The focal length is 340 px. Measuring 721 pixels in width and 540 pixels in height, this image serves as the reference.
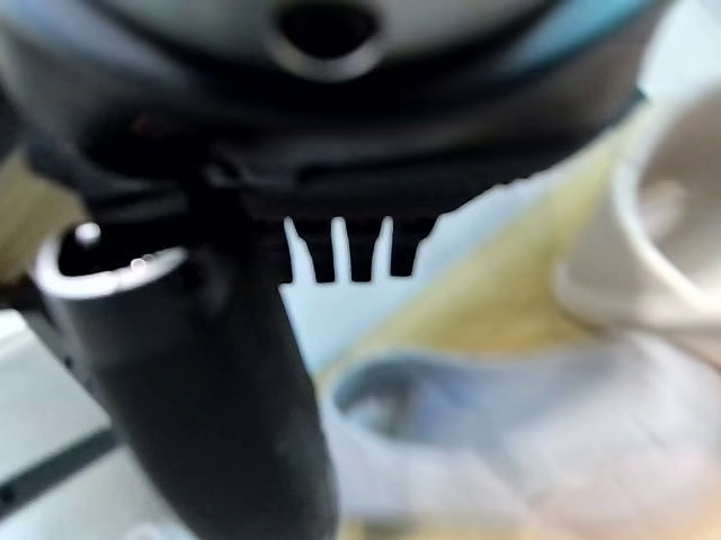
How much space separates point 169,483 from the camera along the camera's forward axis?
7.9 centimetres

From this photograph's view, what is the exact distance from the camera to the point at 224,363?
67mm

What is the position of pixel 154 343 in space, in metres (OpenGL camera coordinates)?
(-0.037, -0.012, -0.061)

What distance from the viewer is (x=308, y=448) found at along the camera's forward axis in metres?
0.091

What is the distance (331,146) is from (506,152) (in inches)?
1.03

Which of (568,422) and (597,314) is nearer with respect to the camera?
(568,422)

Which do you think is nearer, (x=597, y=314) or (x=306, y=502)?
(x=306, y=502)

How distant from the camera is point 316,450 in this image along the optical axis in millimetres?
95

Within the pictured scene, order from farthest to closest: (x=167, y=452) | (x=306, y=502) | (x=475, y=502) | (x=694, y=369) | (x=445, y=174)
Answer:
(x=475, y=502)
(x=694, y=369)
(x=306, y=502)
(x=167, y=452)
(x=445, y=174)

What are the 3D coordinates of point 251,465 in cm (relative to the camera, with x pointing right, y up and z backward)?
(-2.6, -4.5, -8.1)

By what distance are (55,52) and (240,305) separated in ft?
0.142

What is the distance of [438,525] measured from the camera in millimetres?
158

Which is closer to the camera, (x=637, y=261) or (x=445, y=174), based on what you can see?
(x=445, y=174)

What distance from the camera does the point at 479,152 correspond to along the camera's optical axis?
51 millimetres

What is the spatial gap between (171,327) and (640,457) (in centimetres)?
15.3

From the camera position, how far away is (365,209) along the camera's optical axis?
63 millimetres

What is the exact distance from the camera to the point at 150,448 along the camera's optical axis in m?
0.073

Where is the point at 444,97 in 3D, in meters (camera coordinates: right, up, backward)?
(0.011, 0.023, -0.043)

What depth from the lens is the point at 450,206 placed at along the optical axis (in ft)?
0.214

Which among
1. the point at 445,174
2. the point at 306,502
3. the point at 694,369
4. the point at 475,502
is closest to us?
the point at 445,174

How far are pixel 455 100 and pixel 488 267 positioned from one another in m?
0.271

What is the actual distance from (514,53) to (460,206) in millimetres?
30
